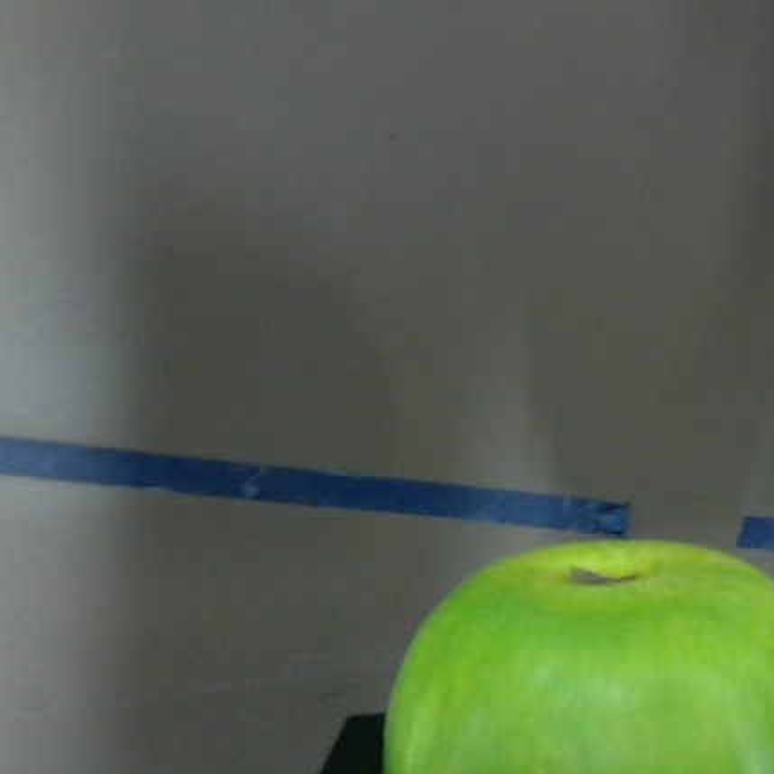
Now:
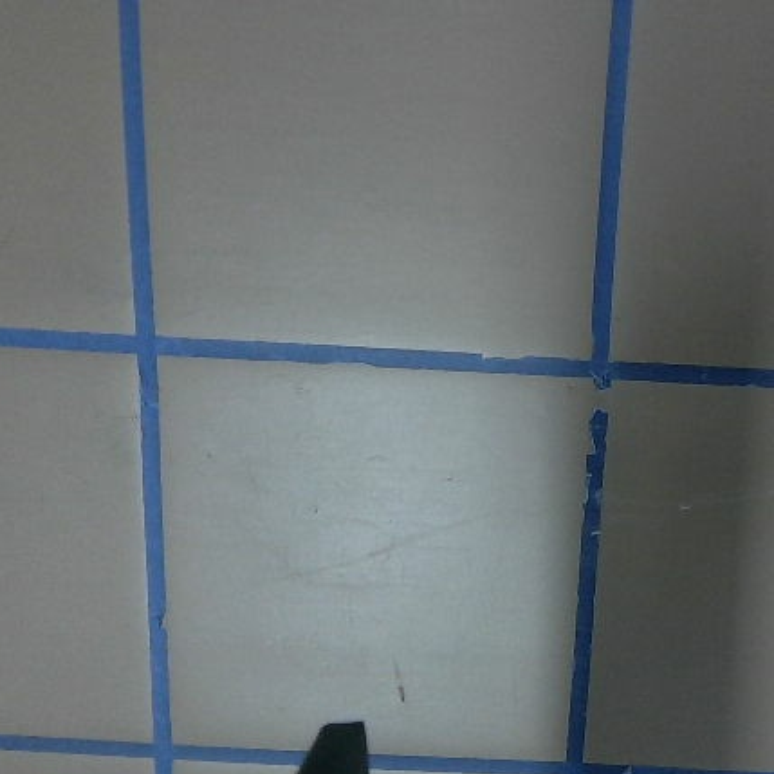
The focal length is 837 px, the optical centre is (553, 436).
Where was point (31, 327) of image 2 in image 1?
out of view
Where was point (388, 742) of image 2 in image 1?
out of view
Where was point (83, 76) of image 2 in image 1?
out of view
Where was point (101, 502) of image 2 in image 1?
out of view
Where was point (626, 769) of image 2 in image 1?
out of view
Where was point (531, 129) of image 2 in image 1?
out of view
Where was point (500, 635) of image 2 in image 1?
out of view
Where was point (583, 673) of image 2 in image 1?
out of view
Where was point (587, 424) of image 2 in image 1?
out of view
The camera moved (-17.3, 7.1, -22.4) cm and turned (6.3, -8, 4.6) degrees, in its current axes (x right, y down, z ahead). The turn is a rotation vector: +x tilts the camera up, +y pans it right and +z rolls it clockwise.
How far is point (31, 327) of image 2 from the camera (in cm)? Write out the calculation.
In image 1: out of view, so can't triangulate
Depth ≈ 43.8 cm
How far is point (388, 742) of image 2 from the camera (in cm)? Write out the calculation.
In image 1: out of view, so can't triangulate
Depth ≈ 49.0 cm
